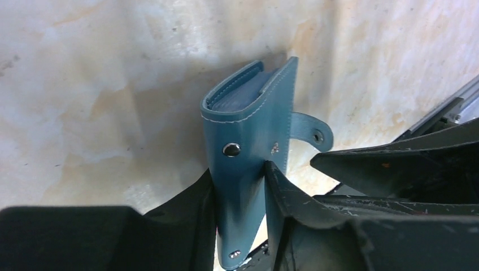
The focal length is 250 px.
Hey, is the teal leather folding card holder seen at (252,122) within 24 millimeters of your fingertips right now?
a: No
b: Yes
=> a
